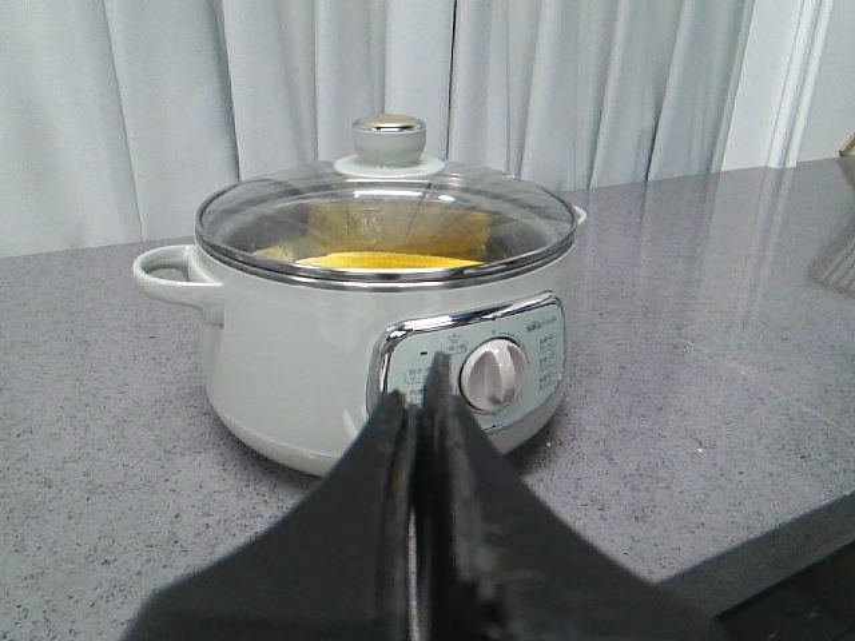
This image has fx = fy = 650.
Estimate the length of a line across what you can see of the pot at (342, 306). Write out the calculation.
Real size: about 25.7 cm
Opposite edges: (210, 399), (581, 210)
Apparent size = sqrt((581 - 210)^2 + (399 - 210)^2) = 416 px
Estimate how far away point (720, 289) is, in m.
0.669
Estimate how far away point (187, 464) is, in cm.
40.3
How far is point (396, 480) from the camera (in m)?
0.090
